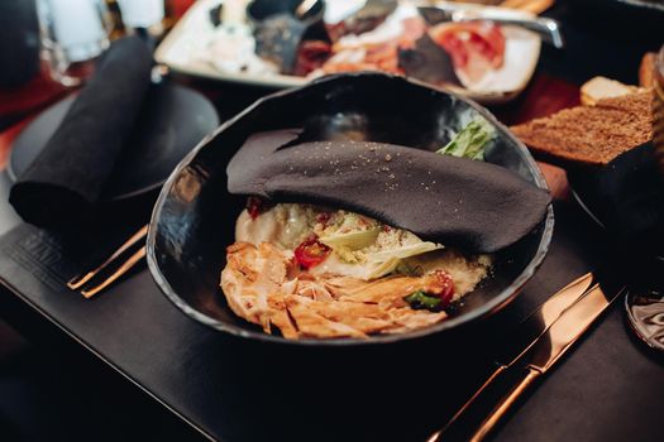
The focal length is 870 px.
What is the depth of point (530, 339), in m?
0.475
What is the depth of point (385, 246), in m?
0.486
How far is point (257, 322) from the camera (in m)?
0.458
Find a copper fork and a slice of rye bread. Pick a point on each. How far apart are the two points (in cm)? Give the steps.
Copper fork: at (110, 262), depth ≈ 55.1 cm
Slice of rye bread: at (591, 130), depth ≈ 55.7 cm
Gap across the image ≈ 31.7 cm
Depth gap = 55.7 - 55.1 = 0.6 cm
Distance = sqrt(gap across the image^2 + depth gap^2) = sqrt(31.7^2 + 0.6^2) = 31.7 cm
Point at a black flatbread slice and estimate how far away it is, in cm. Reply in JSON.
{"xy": [393, 188], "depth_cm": 49.0}
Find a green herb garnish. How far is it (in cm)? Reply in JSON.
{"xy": [469, 140], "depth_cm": 52.2}
